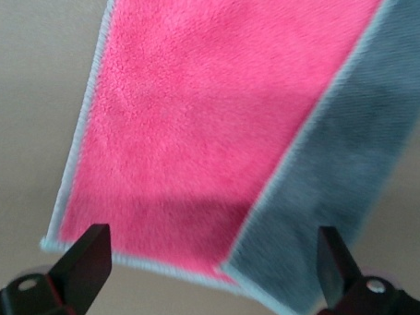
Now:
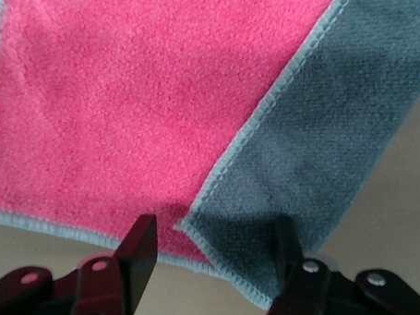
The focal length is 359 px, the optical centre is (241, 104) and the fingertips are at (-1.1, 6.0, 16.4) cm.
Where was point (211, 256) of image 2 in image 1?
[249, 286]
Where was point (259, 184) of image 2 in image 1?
[288, 223]
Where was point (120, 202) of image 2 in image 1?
[175, 237]
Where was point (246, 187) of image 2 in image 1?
[277, 227]
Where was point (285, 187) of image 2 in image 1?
[309, 224]
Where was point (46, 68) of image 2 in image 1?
[122, 137]
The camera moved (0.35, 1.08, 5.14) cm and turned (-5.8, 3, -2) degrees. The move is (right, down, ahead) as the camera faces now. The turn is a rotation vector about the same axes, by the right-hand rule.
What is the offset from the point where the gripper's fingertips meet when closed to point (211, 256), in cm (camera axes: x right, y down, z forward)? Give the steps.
Same point in image 1: (249, 286)
Lens distortion: small, but the shift is too small to rely on once the turn is undone
Estimated depth ≈ 15.8 cm
Right of the camera = (x − centre x) × depth ÷ focal length = (211 − 241) × 15.8 ÷ 359 = -1.3 cm
Down from the camera = (y − centre y) × depth ÷ focal length = (256 − 104) × 15.8 ÷ 359 = 6.7 cm
Offset = (right, down, depth) − fingertips = (-1.3, 6.7, 15.8) − (-1.1, 6.0, 16.4) = (-0.2, 0.7, -0.6) cm
Between the fingers? yes
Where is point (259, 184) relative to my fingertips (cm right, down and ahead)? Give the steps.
Same point in image 1: (288, 223)
Lens distortion: small
Corrected for the turn = (288, 223) rotated by (5.8, -3, 2) degrees = (265, 185)
Parallax in x = 265 − 259 = 6 px, too small to triangulate
Estimated depth ≈ 15.8 cm
Right of the camera = (x − centre x) × depth ÷ focal length = (259 − 241) × 15.8 ÷ 359 = 0.8 cm
Down from the camera = (y − centre y) × depth ÷ focal length = (184 − 104) × 15.8 ÷ 359 = 3.5 cm
Offset = (right, down, depth) − fingertips = (0.8, 3.5, 15.8) − (-1.1, 6.0, 16.4) = (1.9, -2.5, -0.6) cm
Between the fingers? no
